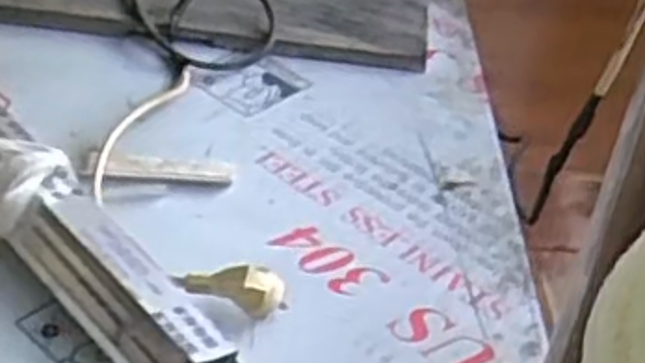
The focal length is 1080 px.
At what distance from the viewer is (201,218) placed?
0.914 meters

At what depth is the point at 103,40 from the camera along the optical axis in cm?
112.3

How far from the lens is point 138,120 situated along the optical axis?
1.009 m

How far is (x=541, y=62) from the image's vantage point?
1577 millimetres

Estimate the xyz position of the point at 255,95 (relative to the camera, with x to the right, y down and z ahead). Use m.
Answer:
(-0.066, -0.084, 1.069)

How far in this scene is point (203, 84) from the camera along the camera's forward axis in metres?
1.085

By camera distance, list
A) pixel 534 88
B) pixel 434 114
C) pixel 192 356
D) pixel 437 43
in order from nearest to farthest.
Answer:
pixel 192 356 < pixel 434 114 < pixel 437 43 < pixel 534 88

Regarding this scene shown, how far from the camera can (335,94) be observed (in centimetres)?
108.8

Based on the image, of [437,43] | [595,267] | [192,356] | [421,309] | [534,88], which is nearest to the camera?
[595,267]

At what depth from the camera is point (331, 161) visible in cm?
99.3

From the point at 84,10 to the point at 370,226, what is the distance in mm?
428

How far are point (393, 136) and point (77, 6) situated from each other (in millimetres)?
374

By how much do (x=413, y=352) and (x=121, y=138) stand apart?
33.8 centimetres

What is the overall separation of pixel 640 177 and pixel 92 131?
1.915 ft

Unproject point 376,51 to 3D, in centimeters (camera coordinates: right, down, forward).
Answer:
(5.6, -13.6, 113.1)

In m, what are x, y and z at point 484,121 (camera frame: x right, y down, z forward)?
(0.161, -0.059, 1.072)

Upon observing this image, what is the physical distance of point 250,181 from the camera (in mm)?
956

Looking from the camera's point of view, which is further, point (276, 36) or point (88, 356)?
point (276, 36)

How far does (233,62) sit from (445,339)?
1.399ft

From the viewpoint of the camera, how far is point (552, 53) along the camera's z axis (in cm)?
156.6

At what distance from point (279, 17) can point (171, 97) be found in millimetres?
186

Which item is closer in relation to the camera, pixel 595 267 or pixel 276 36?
pixel 595 267

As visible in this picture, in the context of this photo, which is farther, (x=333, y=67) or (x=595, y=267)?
(x=333, y=67)
